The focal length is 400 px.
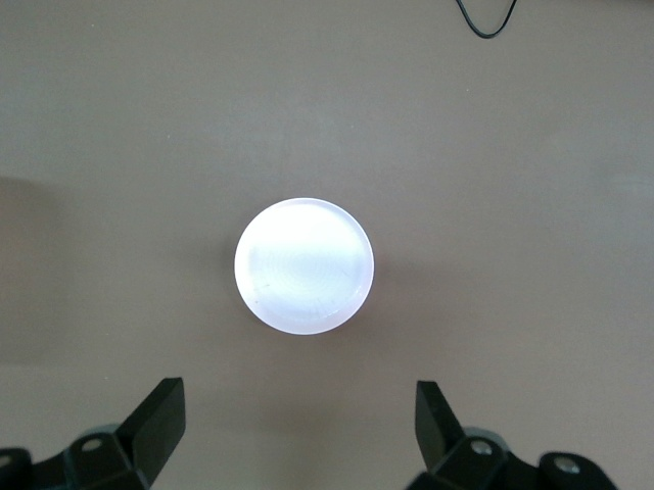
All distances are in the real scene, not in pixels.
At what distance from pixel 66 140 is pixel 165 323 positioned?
273 millimetres

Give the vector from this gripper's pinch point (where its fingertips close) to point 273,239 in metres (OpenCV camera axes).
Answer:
(-0.065, -0.070, 0.369)

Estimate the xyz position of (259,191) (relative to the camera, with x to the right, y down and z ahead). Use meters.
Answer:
(-0.094, -0.074, 0.528)

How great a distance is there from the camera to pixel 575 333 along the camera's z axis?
569mm

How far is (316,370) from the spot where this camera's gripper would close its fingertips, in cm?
41.8

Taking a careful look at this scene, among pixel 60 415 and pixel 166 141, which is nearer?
pixel 166 141

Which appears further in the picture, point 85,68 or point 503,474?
point 85,68

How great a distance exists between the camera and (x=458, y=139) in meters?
0.527

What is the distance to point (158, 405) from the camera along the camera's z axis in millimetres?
127

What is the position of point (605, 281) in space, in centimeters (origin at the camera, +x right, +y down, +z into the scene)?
(39.4, 4.9, 56.0)

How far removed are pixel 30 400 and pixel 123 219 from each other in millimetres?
297

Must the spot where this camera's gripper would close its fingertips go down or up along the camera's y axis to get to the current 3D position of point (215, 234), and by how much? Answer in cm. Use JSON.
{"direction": "up", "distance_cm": 7.7}

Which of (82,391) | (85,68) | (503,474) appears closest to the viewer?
(503,474)

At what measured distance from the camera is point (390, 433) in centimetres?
58.2

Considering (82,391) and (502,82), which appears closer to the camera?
(502,82)

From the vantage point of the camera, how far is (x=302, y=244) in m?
0.536

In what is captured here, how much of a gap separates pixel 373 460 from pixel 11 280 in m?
0.572

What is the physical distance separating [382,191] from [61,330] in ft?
1.586

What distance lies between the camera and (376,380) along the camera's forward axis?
1.869ft

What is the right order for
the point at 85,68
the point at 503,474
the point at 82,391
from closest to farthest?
1. the point at 503,474
2. the point at 85,68
3. the point at 82,391

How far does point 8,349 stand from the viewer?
1.793 ft

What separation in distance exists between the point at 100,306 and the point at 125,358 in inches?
3.19

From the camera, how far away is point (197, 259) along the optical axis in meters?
0.538

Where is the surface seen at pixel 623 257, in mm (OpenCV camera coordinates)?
(418, 16, 556)

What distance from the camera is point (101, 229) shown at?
0.528m

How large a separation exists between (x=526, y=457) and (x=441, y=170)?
45.2cm

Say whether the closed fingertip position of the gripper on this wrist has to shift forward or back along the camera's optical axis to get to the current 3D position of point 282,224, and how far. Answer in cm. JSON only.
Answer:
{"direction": "forward", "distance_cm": 36.5}
